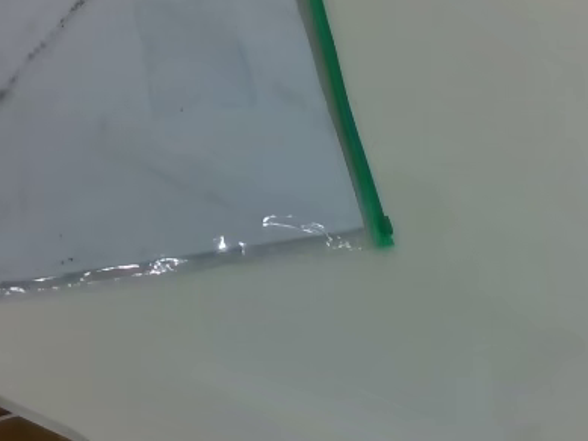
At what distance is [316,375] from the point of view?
0.490 m

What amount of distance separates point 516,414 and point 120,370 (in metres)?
0.212

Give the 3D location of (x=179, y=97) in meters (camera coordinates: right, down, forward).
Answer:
(-0.071, -0.076, 0.580)

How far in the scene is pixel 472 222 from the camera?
548mm

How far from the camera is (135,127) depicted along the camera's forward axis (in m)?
0.565

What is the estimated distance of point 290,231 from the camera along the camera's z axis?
535 millimetres

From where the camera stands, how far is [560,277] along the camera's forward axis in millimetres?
532

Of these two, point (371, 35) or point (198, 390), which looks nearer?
point (198, 390)

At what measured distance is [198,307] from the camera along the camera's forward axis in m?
0.506

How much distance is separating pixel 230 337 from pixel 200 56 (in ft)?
0.647

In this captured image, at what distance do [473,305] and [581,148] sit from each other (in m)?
0.139

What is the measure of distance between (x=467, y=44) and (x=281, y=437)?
0.301 metres

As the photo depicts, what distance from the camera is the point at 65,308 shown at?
50.1 centimetres

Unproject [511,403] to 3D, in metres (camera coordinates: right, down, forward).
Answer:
(0.117, 0.099, 0.489)

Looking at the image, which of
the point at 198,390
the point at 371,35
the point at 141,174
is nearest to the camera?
the point at 198,390

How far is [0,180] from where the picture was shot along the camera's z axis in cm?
54.0

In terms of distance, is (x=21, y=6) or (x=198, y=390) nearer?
(x=198, y=390)

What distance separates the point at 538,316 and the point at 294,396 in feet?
0.489

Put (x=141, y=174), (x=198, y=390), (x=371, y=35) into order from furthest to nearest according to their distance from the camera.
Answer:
(x=371, y=35)
(x=141, y=174)
(x=198, y=390)

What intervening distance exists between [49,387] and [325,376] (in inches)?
5.66

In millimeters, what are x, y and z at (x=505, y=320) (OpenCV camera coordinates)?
(120, 57, 515)

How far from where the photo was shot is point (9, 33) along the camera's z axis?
59.7 cm

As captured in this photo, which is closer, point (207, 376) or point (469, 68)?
point (207, 376)
